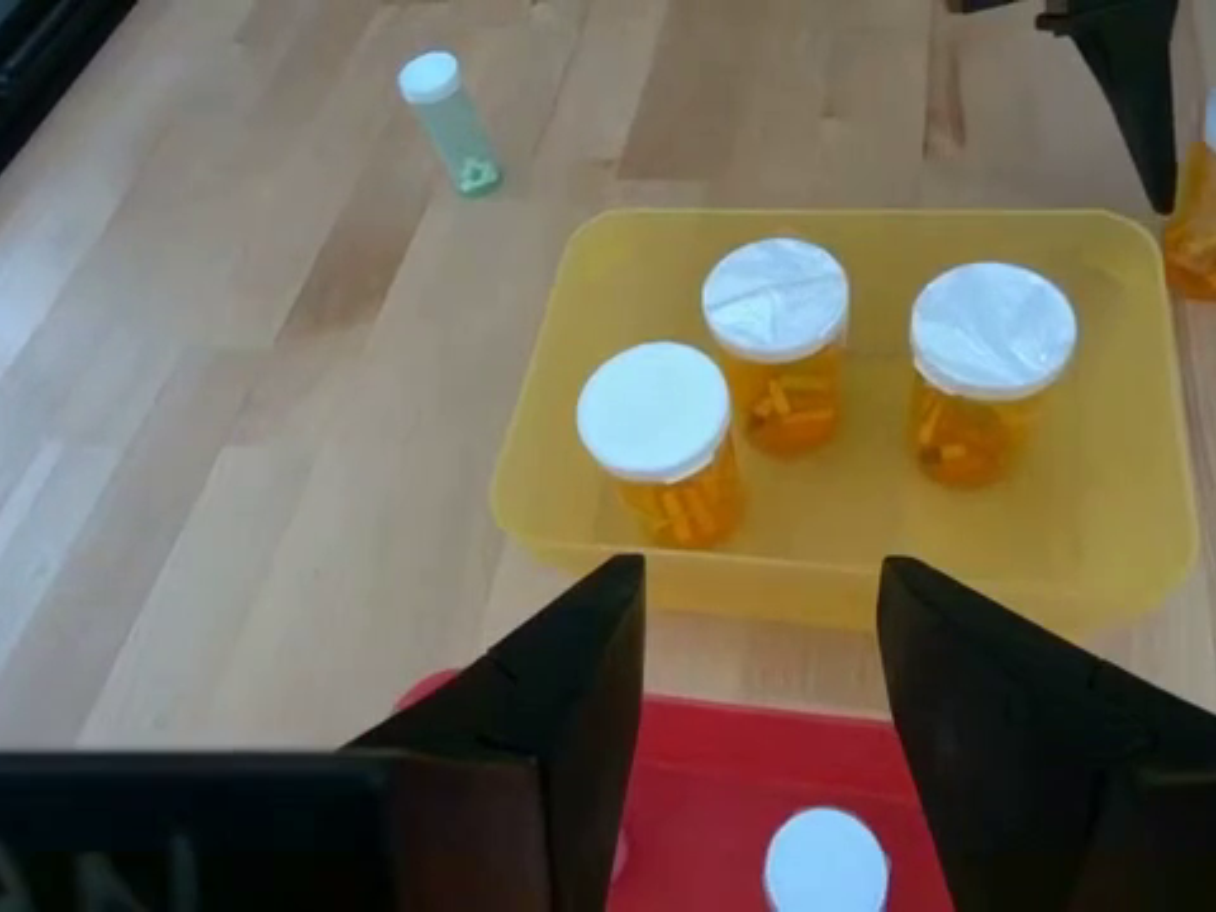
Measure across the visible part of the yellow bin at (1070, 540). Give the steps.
Actual span ≈ 18.6 cm
Opposite edges: (513, 423), (1184, 423)
Span in the image = 1184 − 513 = 671 px
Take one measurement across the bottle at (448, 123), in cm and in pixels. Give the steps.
Actual span ≈ 6.6 cm
Opposite edges: (421, 57), (478, 195)
Span in the image = √((478 − 421)² + (195 − 57)²) = 149 px
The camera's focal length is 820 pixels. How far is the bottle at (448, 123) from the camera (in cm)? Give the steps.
Depth = focal length × actual span ÷ span in the image = 820 × 6.6 ÷ 149 = 36.3 cm
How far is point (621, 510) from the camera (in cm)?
30.0
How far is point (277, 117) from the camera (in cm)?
46.7
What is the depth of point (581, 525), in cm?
28.5
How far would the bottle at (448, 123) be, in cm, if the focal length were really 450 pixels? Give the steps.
Depth = focal length × actual span ÷ span in the image = 450 × 6.6 ÷ 149 = 19.9 cm
